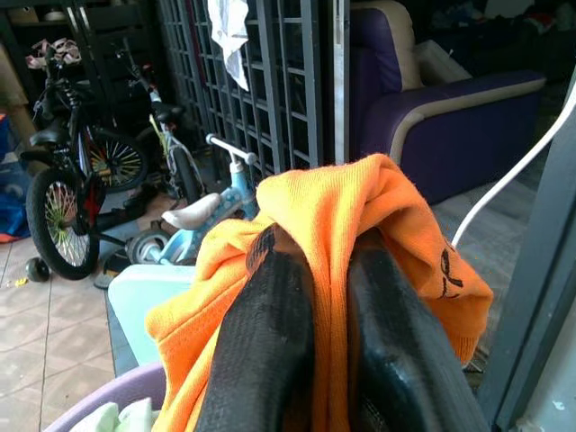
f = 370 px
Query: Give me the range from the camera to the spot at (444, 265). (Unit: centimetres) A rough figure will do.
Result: About 9 cm
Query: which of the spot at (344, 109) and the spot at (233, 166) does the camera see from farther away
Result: The spot at (233, 166)
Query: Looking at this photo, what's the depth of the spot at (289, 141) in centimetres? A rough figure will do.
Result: About 125 cm
